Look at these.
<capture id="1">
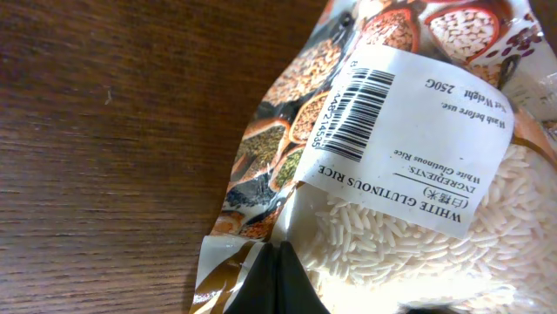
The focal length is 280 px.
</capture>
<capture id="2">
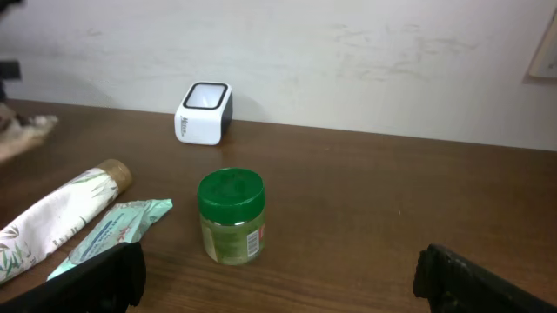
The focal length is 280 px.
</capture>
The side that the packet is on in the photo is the left.
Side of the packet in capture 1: right.
